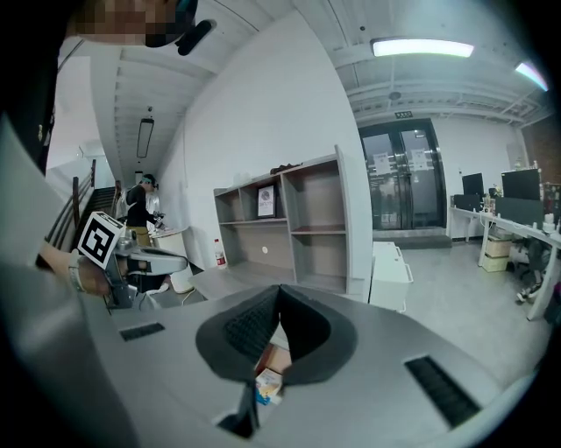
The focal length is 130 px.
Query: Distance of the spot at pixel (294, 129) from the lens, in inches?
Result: 24.2
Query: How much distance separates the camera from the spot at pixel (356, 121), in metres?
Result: 2.262
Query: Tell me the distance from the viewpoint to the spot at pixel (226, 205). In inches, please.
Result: 39.2
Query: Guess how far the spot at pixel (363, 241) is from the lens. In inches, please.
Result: 21.1
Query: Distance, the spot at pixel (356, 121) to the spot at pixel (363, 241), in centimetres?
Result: 318.4
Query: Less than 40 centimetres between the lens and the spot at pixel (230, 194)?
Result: no
